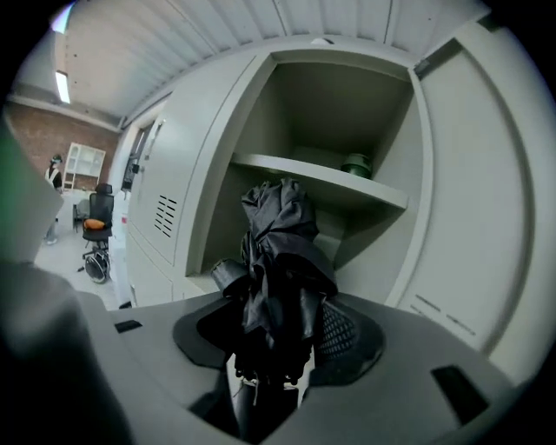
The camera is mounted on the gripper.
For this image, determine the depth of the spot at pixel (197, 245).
Depth: 17.4 cm.

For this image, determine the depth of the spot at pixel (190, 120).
Depth: 17.2 cm.

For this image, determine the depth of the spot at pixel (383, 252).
Depth: 17.1 cm.

